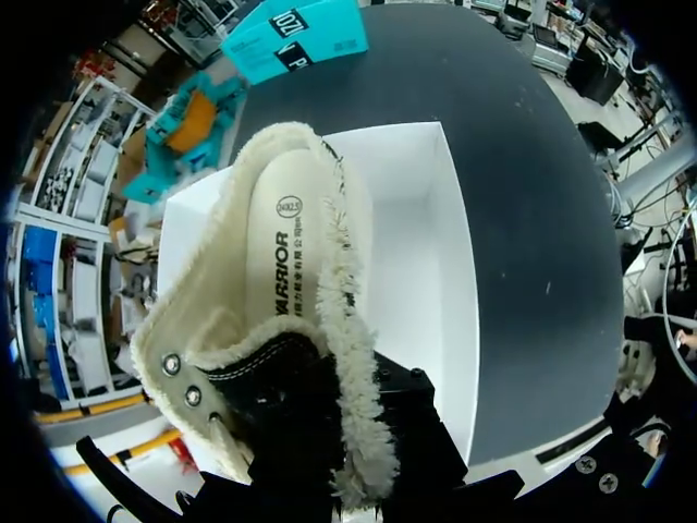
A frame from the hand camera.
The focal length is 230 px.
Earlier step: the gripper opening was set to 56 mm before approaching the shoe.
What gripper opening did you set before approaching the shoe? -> 56 mm
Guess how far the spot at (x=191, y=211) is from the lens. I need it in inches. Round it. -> 9 inches
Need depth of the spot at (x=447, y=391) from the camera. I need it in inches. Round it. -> 8 inches
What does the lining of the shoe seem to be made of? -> It looks like a fluffy, fleece-like fabric.
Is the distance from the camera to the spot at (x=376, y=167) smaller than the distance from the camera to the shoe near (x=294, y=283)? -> no
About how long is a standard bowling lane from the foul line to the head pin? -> It is about 18 metres, or 60 feet, long.
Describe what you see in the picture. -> A black shoe with a fluffy cream lining is in front of you above an open white box on a dark grey table, with shelves and equipment around the room.
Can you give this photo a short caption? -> A fleece-lined shoe is held over an open white box in a workshop.
